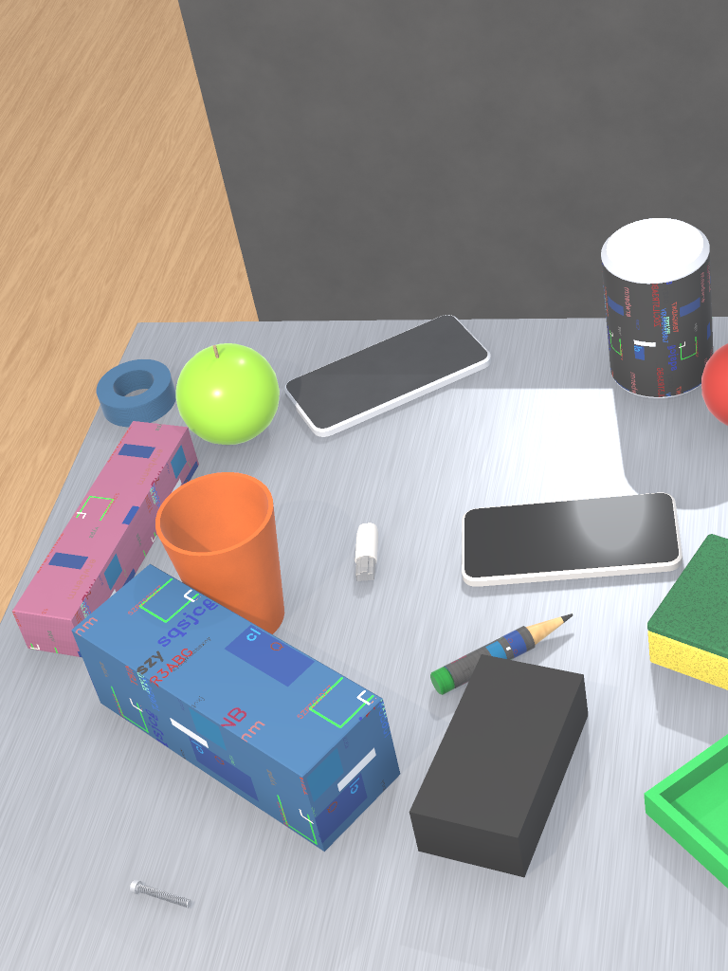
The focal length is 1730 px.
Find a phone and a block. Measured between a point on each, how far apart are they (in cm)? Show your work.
Phone: pixel (571, 540), depth ≈ 114.0 cm
Block: pixel (500, 765), depth ≈ 97.7 cm
Difference across the image ≈ 13.5 cm
Depth difference = 114.0 - 97.7 = 16.3 cm
Total distance = √(difference across the image² + depth difference²) = √(13.5² + 16.3²) = 21.2 cm
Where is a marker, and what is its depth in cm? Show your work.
Pixel: (495, 649)
Edge pixels: (433, 685), (572, 614)
Size in pixels = √((572 - 433)² + (685 - 614)²) = 156 px
Physical size ≈ 10.2 cm
Distance = focal length × physical size / size in pixels = 1730 × 10.2 / 156 = 113.1 cm
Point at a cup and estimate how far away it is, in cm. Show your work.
Pixel: (221, 525)
Edge pixels: (210, 474), (224, 606)
Size in pixels = √((224 - 210)² + (606 - 474)²) = 133 px
Physical size ≈ 8.6 cm
Distance = focal length × physical size / size in pixels = 1730 × 8.6 / 133 = 111.9 cm
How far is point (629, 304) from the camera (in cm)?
118.9
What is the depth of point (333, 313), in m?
1.737
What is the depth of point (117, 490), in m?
1.204
